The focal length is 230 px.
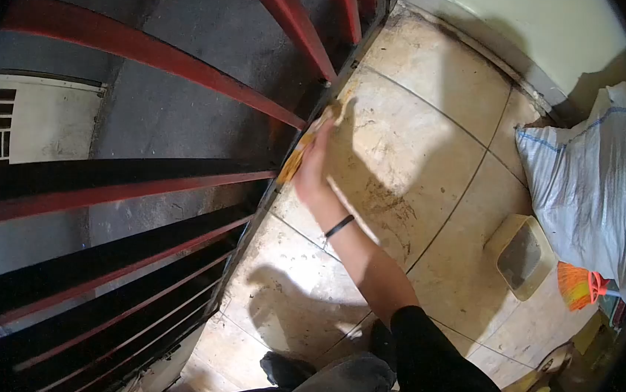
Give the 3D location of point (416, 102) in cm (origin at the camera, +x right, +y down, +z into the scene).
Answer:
(22.1, -19.5, 41.8)

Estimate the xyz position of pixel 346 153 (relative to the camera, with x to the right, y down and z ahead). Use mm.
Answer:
(72, -88, 471)

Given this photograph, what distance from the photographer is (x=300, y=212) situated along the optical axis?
51.3 cm

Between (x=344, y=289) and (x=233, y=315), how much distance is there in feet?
1.194

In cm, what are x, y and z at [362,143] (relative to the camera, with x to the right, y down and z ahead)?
(10.4, -10.8, 45.8)

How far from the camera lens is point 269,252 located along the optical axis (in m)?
0.542

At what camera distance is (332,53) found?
0.338m

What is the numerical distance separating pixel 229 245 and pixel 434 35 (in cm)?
66.9

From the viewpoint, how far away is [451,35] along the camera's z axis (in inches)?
14.09

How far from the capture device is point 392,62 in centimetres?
41.6

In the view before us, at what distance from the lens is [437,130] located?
0.414 metres

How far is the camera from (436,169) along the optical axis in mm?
425

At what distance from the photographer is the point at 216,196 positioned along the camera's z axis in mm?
668

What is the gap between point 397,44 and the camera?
40.5cm

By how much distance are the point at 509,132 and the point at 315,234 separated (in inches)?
20.78

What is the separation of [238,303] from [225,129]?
0.532 metres
